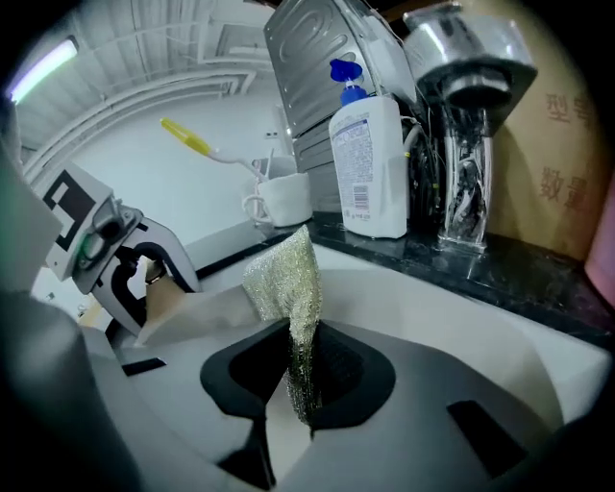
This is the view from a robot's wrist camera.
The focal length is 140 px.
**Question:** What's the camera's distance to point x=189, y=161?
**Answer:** 53.1 inches

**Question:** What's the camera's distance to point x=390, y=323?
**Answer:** 3.4 inches

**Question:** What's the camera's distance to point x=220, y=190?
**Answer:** 65.1 inches

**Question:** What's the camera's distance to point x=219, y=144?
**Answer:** 58.5 inches

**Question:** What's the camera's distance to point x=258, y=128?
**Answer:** 66.3 inches

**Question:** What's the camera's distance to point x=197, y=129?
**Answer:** 50.2 inches

